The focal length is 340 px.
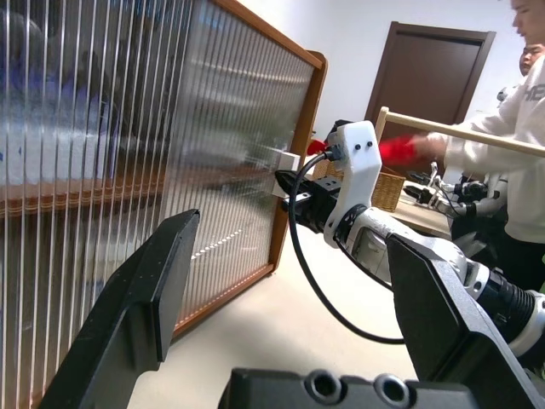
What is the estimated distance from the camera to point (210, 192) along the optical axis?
307mm

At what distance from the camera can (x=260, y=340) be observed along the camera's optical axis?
378 millimetres

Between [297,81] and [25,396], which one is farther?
[297,81]

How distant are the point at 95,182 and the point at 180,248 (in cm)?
14.7

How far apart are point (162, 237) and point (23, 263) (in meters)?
0.146

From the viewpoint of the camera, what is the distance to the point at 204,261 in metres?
0.341

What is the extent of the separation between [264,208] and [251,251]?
2.42 inches

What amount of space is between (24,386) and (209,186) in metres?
0.189

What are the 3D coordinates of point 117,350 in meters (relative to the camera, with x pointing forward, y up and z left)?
(0.065, -0.029, 0.031)

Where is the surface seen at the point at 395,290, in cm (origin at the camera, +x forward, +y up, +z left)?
(10.5, -2.7, -3.8)

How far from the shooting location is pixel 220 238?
0.351 m

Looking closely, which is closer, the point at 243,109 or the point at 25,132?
the point at 25,132

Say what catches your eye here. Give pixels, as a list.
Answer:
- wooden stick (460,133)
- person (511,112)

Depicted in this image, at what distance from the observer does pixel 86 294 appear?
22.4 cm

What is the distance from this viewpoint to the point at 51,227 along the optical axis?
18.7cm

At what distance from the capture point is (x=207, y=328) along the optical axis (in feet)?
1.245

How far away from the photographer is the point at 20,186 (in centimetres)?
16.6

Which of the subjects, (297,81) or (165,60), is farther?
(297,81)
